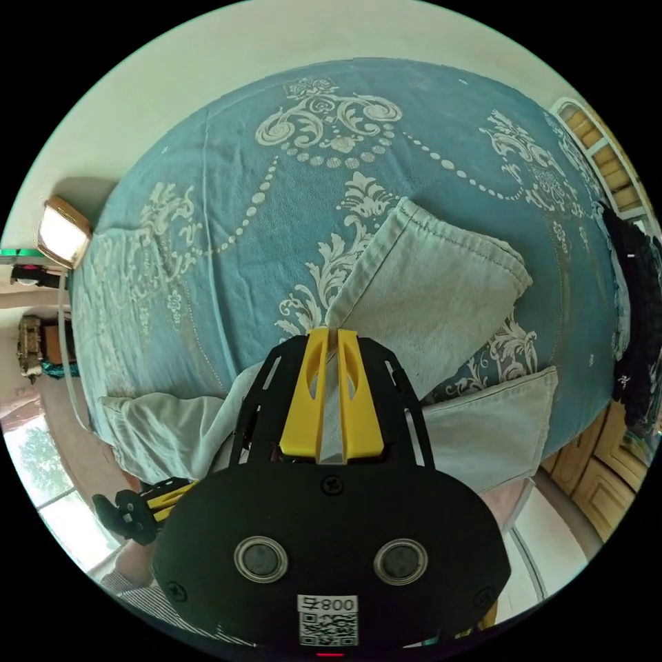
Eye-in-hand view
Between the surface at (x=325, y=201) and the surface at (x=176, y=315), the nearer to the camera turns out to be the surface at (x=325, y=201).
Between the surface at (x=378, y=472) and the surface at (x=432, y=338), the nearer to the camera turns out to be the surface at (x=378, y=472).
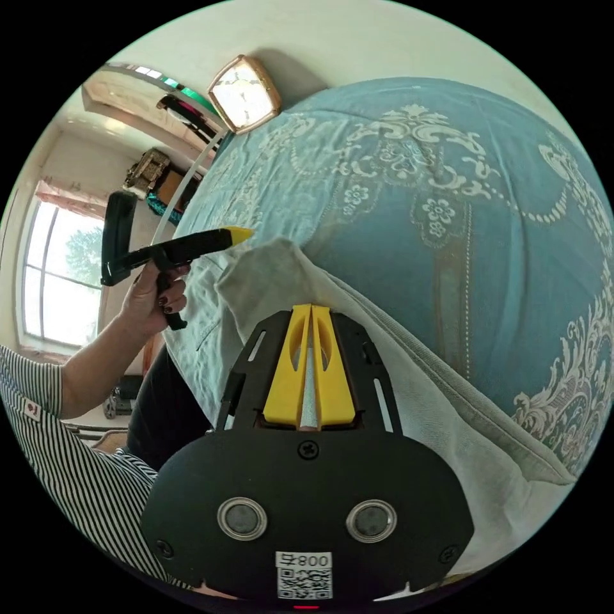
Between the surface at (x=451, y=240) and the surface at (x=291, y=207), the nearer to the camera turns out to be the surface at (x=451, y=240).
Between the surface at (x=345, y=238) and the surface at (x=300, y=208), the nearer to the camera turns out to be the surface at (x=345, y=238).
